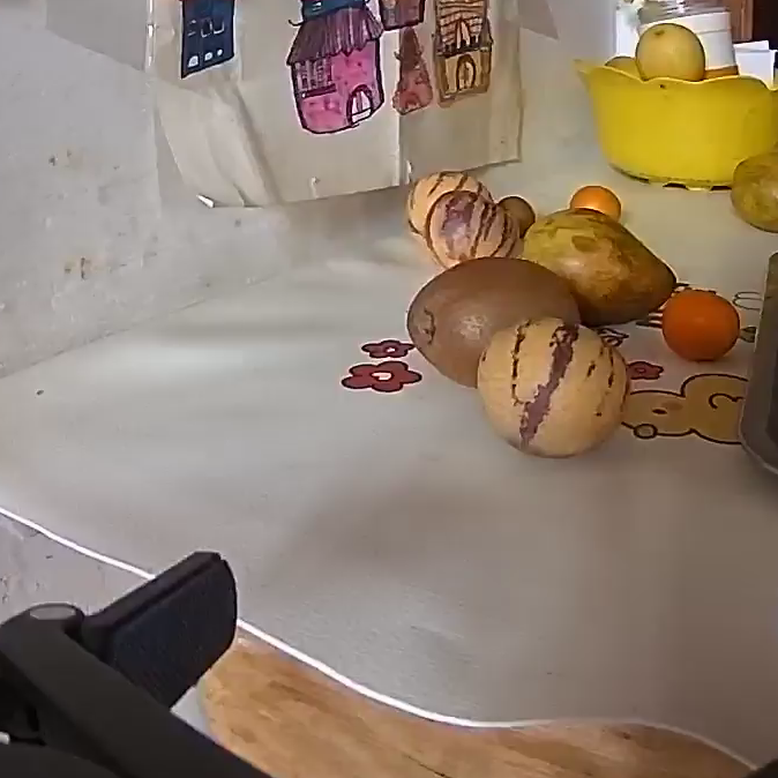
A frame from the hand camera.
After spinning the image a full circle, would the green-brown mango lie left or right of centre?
right

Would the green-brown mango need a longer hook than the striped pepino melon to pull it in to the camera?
yes

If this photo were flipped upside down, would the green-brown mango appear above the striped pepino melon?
no

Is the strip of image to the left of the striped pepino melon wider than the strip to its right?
yes

